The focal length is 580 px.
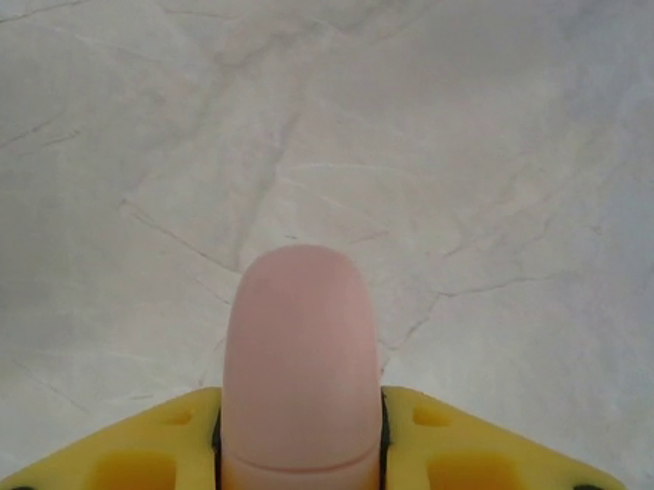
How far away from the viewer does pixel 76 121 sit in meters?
0.162

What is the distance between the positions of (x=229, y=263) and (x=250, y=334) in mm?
119

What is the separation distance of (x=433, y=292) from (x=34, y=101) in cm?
16.4

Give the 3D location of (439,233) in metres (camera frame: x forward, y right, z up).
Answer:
(0.252, 0.048, 0.005)

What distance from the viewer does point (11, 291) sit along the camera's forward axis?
0.146 metres

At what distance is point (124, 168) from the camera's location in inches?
6.67

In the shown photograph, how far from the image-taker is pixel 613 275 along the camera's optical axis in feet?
1.111

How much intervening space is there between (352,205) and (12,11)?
0.130 metres

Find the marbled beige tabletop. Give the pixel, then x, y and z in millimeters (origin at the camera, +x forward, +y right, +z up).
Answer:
(56,115), at (159, -77, 37)

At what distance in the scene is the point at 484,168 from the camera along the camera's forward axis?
0.920ft

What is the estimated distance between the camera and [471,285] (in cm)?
25.9

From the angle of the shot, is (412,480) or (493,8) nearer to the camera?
(412,480)

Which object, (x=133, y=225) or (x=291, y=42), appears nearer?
(x=133, y=225)

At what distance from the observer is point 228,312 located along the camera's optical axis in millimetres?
184

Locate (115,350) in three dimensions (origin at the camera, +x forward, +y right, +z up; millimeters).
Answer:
(161, -59, -29)

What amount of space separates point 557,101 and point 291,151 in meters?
0.198

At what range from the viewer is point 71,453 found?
67mm

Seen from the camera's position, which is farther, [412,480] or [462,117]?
[462,117]
